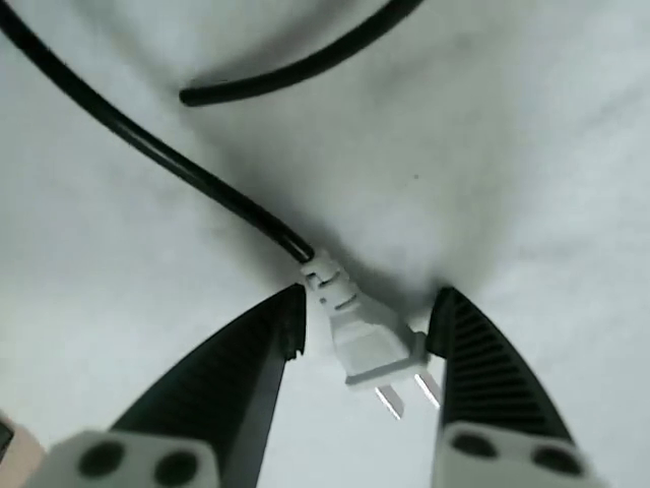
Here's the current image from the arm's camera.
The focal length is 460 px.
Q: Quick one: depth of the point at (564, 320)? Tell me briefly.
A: It's roughly 4.7 inches from the lens.
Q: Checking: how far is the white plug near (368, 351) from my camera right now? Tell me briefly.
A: Looks like 4.4 inches.
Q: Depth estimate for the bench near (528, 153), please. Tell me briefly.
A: The bench near (528, 153) sits about 3.9 inches away.
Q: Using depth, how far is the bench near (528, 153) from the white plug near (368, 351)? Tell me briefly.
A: The distance is about 2.3 inches.
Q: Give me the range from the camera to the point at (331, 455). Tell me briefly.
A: 5.8 inches.
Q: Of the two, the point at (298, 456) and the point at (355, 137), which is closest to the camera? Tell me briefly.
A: The point at (355, 137) sits closer.
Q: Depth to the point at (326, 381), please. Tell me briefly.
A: Depth: 5.2 inches.
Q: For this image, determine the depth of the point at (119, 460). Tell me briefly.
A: Depth: 2.8 inches.
